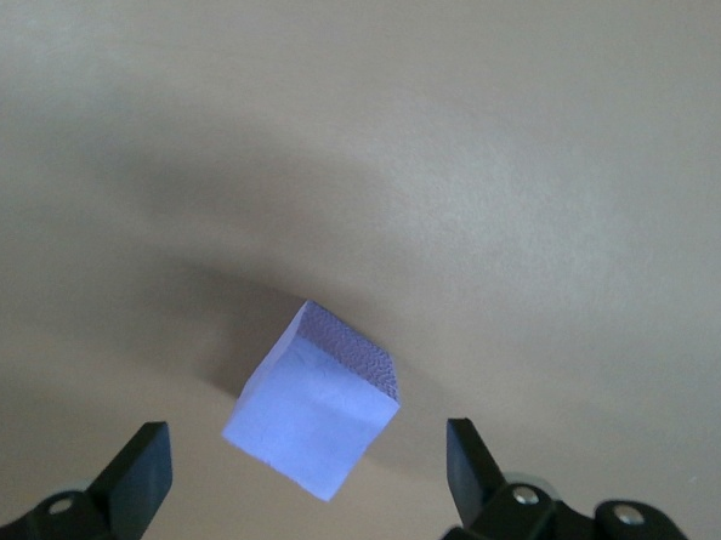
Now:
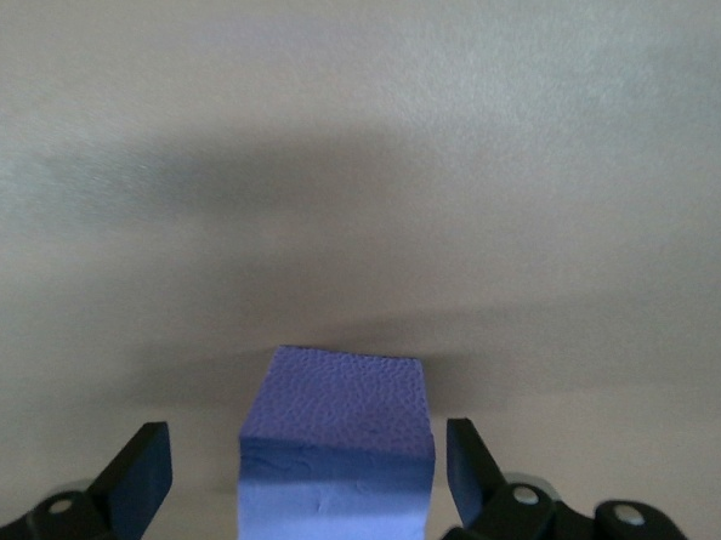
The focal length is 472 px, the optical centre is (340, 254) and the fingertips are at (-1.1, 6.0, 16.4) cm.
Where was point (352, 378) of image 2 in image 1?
[352, 345]
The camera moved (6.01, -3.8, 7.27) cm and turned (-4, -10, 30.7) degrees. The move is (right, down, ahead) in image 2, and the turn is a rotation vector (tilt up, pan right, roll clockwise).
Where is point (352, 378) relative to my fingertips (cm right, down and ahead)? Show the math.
Same point in image 1: (352, 345)
Lens distortion: small
Without the rotation = (352, 345) rotated by (4, 10, -30.7) degrees = (469, 274)
Shift in x = 469 - 352 = 117 px
Pixels from centre = 469 - 340 = 129 px
Depth = (focal length × move right - pixels from centre × move ahead) / shift = (472 × 6.01 - 129 × 7.27) / 117 = (2836.72 - 937.83) / 117 = 1898.89 / 117 = 16.2 cm
Right of the camera = (x - centre x) × depth / focal length = (352 - 340) × 16.2 / 472 = 0.4 cm
Down from the camera = (y - centre y) × depth / focal length = (378 - 254) × 16.2 / 472 = 4.3 cm
From the fingertips = (right, down, depth) - fingertips = (0.4, 4.3, 16.2) - (-1.1, 6.0, 16.4) = (1.5, -1.7, -0.2) cm
Is that point where the fingertips would close? maybe
